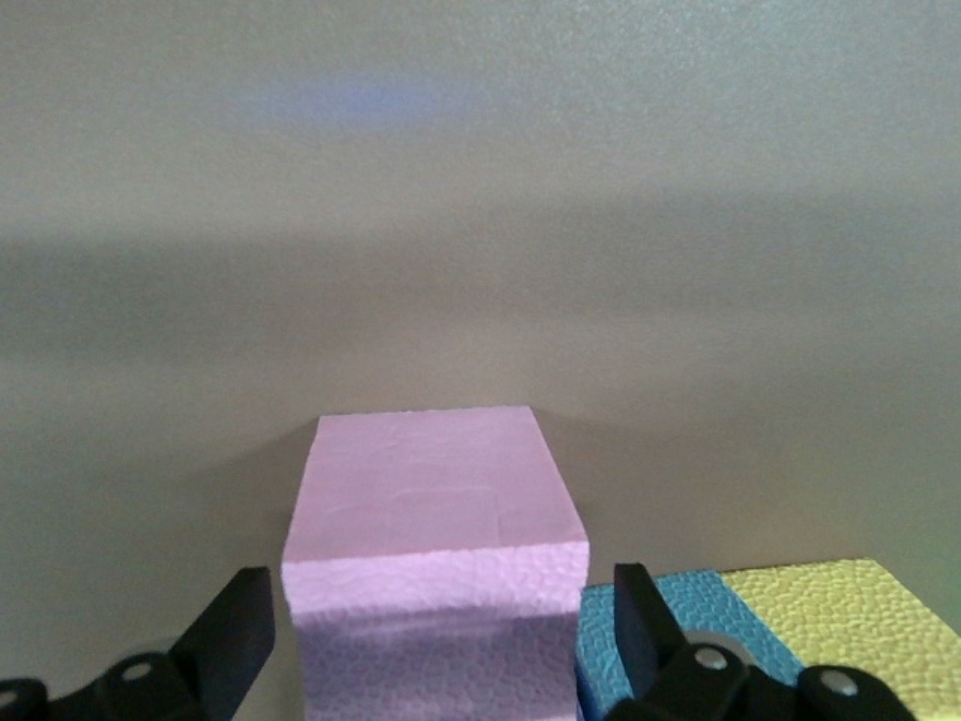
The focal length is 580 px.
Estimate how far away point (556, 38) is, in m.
0.14
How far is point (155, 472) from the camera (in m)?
0.16
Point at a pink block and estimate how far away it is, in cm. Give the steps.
Location: (436, 552)
Endpoints: (283, 564), (587, 564)
Apparent size = 587 - 283 = 304 px
Actual size ≈ 5.8 cm
Distance from the camera = focal length · actual size / apparent size = 580 · 5.8 / 304 = 11.1 cm
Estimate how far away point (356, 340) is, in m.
0.16
